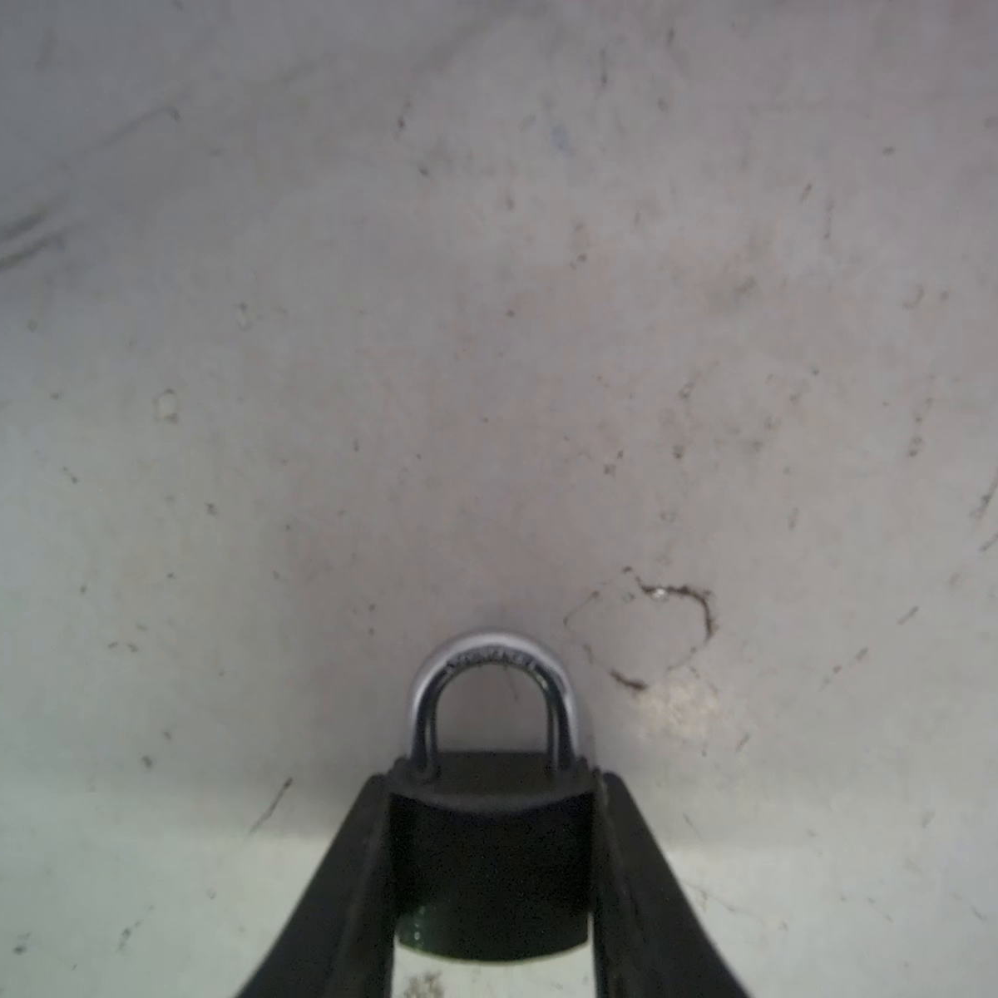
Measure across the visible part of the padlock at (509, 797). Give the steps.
Physical size ≈ 3.1 cm
Endpoints: (391, 792), (592, 801)
Size in the image = √((592 − 391)² + (801 − 792)²) = 201 px
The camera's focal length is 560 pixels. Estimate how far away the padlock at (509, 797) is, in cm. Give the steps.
Depth = focal length × physical size / size in the image = 560 × 3.1 / 201 = 8.6 cm
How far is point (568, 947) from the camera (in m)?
0.086
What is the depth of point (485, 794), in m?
0.086
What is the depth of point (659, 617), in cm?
9.5
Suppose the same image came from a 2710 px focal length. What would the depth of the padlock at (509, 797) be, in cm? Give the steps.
Depth = focal length × physical size / size in the image = 2710 × 3.1 / 201 = 41.8 cm
